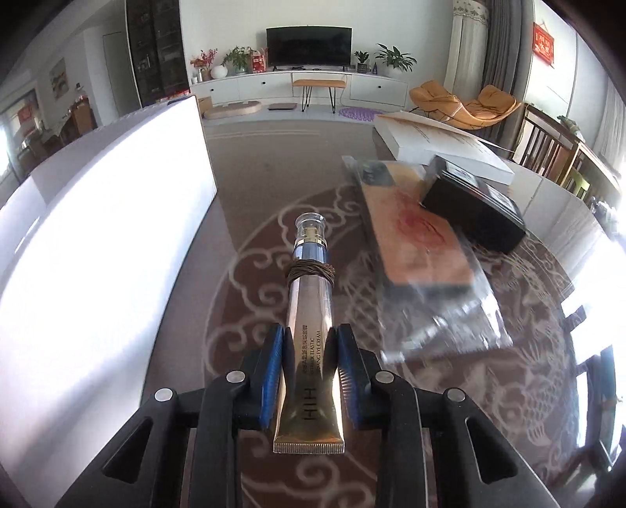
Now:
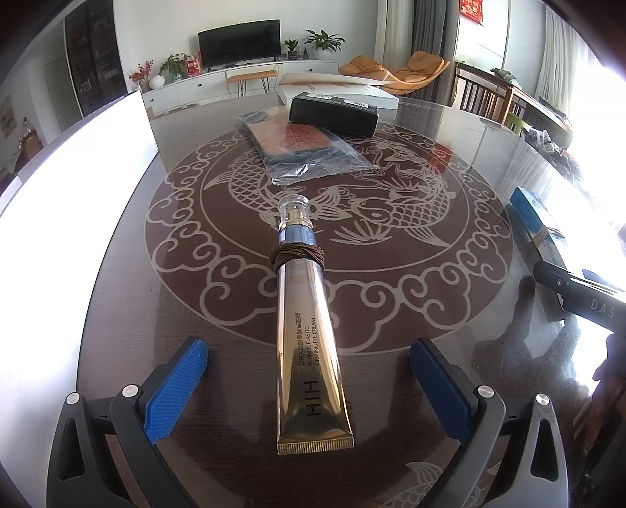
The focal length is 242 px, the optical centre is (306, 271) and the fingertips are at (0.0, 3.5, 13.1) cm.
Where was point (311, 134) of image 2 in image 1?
[447, 245]
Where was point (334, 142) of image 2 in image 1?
[474, 274]
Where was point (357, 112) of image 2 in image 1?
[509, 224]
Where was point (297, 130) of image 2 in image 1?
[429, 228]
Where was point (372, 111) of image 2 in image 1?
[521, 224]
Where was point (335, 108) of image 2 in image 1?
[488, 211]
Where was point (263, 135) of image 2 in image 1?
[382, 221]
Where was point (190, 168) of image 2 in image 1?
[272, 261]
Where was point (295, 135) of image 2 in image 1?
[428, 241]
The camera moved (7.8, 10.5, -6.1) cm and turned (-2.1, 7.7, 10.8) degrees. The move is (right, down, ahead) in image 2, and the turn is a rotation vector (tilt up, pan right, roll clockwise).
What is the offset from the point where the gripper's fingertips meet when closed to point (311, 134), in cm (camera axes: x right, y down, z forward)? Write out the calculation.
Match in image 1: (447, 245)
Lens distortion: too large to triangulate
Depth ≈ 23.0 cm
Right of the camera ≈ 0.5 cm
Down from the camera ≈ -14.8 cm
From the fingertips = (right, down, depth) - fingertips = (0.5, -14.8, 23.0) - (0.0, 3.5, 13.1) = (0.5, -18.3, 9.9) cm
Between the fingers? no
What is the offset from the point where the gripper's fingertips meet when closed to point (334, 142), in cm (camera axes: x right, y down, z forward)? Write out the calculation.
Match in image 1: (474, 274)
Lens distortion: too large to triangulate
Depth ≈ 21.8 cm
Right of the camera ≈ 2.8 cm
Down from the camera ≈ -13.0 cm
From the fingertips = (right, down, depth) - fingertips = (2.8, -13.0, 21.8) - (0.0, 3.5, 13.1) = (2.8, -16.5, 8.7) cm
Between the fingers? no
